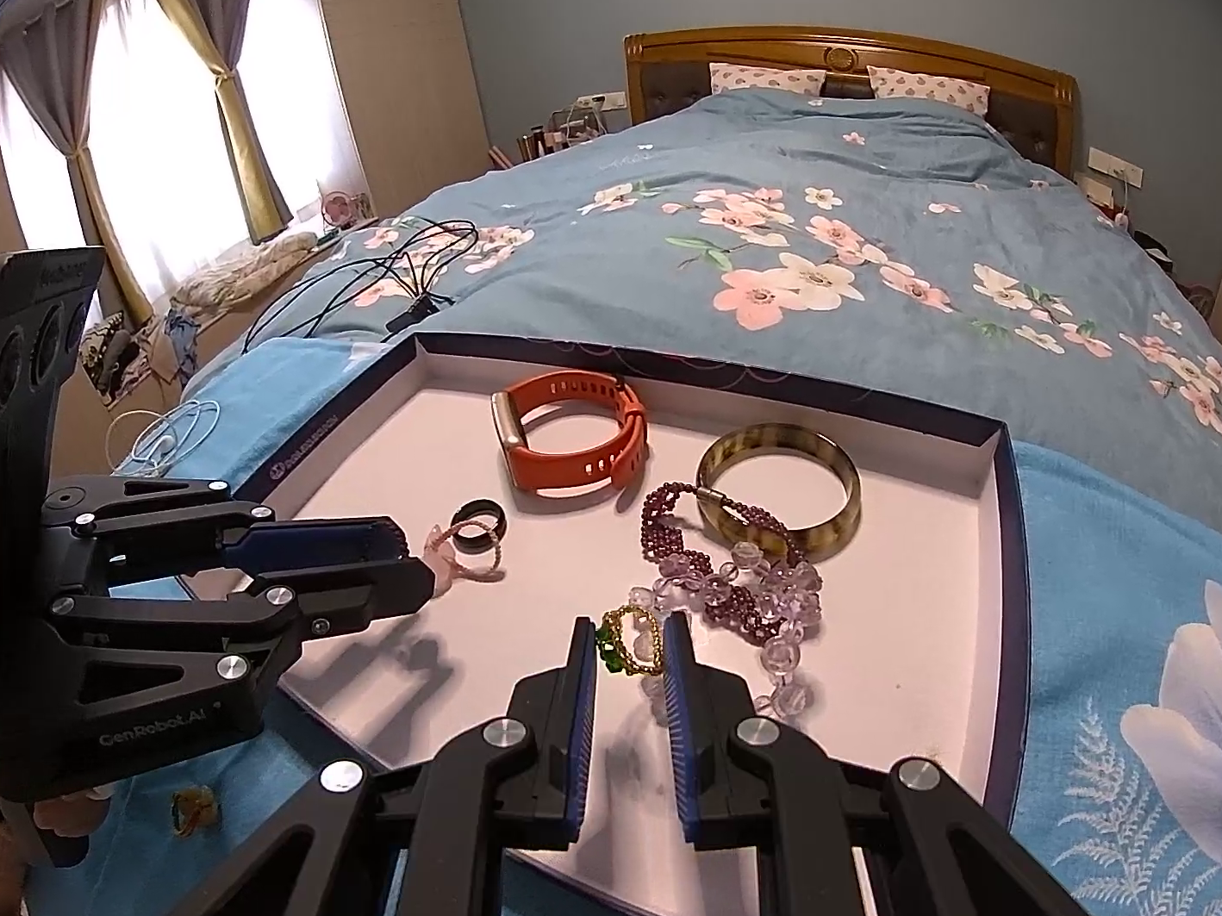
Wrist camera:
<question>Please work out how wide the orange watch at (x=615, y=461) is.
1. 1.4cm
2. 5.8cm
3. 0.7cm
4. 2.9cm</question>
<answer>2</answer>
<question>Give me the range from the camera to the tray at (x=917, y=663).
1. 13.9cm
2. 7.9cm
3. 2.6cm
4. 4.6cm</question>
<answer>1</answer>
<question>Tell me how far into the scene the orange watch at (x=615, y=461) sits, measured from the camera.
1. 9.0cm
2. 42.3cm
3. 19.5cm
4. 91.6cm</question>
<answer>3</answer>
<question>The tray at (x=917, y=663) to the orange watch at (x=615, y=461), how far?
1. 12.6cm
2. 22.4cm</question>
<answer>1</answer>
